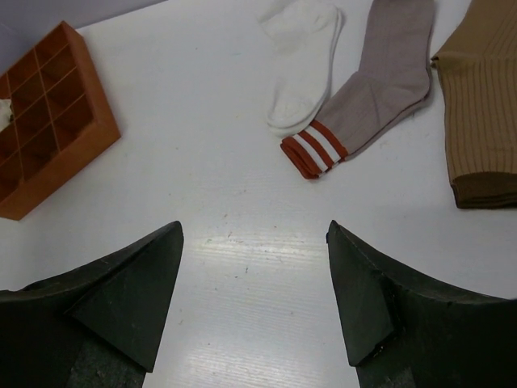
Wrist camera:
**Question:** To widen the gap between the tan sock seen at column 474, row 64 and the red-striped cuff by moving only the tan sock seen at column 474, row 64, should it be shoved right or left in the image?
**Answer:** right

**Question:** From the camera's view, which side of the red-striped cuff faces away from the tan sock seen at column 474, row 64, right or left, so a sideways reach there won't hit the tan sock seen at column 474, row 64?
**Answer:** left

